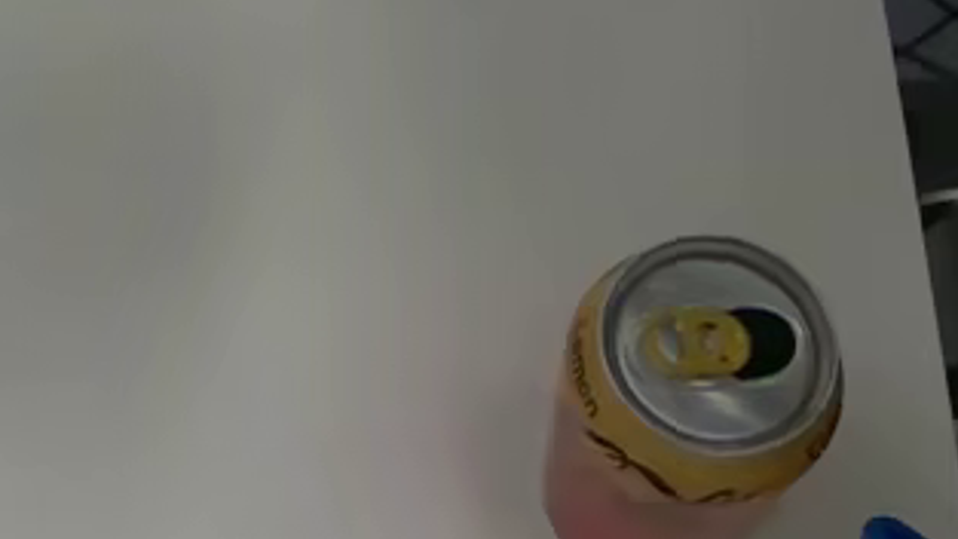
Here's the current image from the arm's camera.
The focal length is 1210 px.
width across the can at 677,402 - 6 cm
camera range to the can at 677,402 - 27 cm
